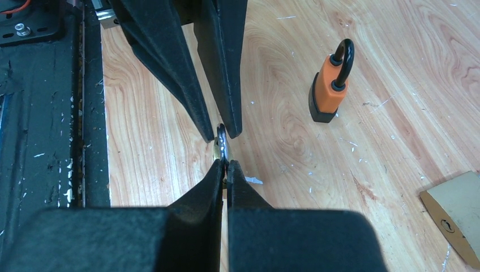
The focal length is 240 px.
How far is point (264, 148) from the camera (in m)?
0.215
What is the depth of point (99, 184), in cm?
21.3
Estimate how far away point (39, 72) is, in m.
0.252
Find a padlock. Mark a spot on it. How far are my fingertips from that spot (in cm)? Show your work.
Where the fingertips would meet: pixel (227, 166), depth ≈ 14.9 cm
Padlock: pixel (329, 87), depth ≈ 19.2 cm
Forward = object depth - fingertip depth = 19.2 - 14.9 = 4.3 cm
Right of the fingertips ≈ 7.8 cm
Down from the fingertips ≈ -5.7 cm
Distance = √(forward² + right² + down²) = √(4.3² + 7.8² + (-5.7)²) = 10.6 cm
